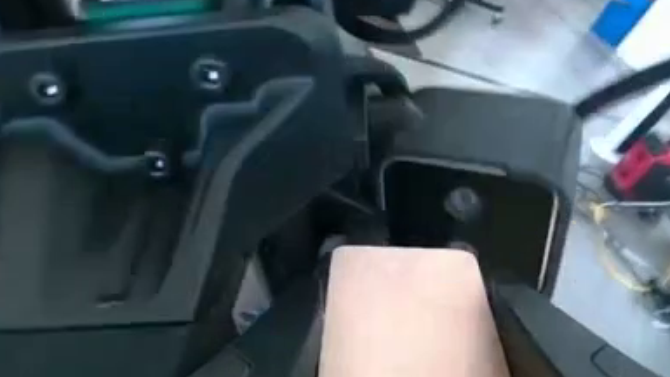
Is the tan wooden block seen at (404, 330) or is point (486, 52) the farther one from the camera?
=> Point (486, 52) lies farther out.
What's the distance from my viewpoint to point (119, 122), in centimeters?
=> Roughly 8.9 centimeters from the viewpoint.
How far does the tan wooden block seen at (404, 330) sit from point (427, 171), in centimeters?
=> About 5.4 centimeters.
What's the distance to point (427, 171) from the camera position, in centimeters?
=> Roughly 13.7 centimeters from the viewpoint.
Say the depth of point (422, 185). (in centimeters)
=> The depth is 14.0 centimeters.
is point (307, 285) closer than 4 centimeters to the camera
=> No.
